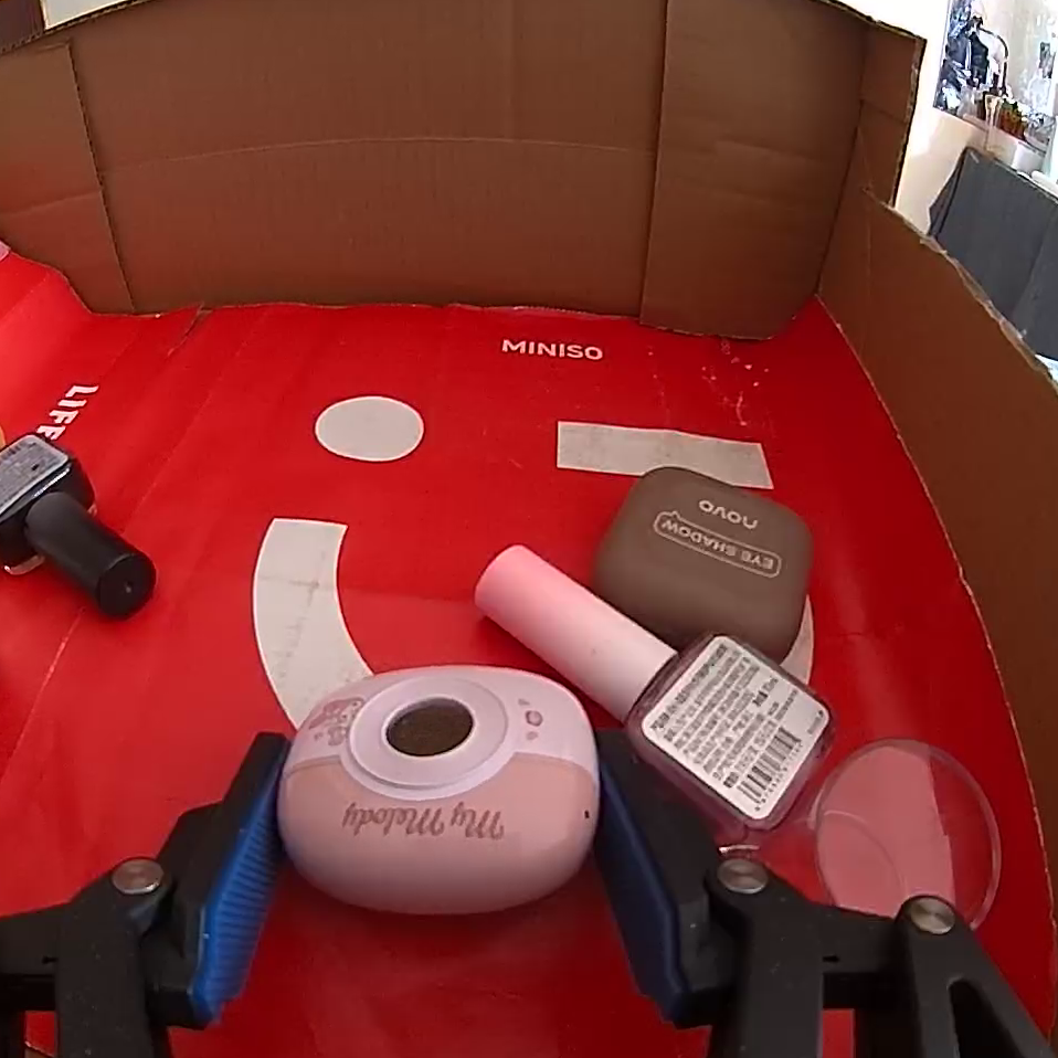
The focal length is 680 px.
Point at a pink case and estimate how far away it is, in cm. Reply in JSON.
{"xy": [435, 793], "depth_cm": 9.1}
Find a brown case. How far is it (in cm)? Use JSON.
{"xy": [706, 556], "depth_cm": 13.7}
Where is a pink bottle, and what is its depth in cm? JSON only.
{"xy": [656, 683], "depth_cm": 11.8}
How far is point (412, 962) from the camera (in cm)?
10.2
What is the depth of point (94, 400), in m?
0.216
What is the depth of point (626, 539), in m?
0.141
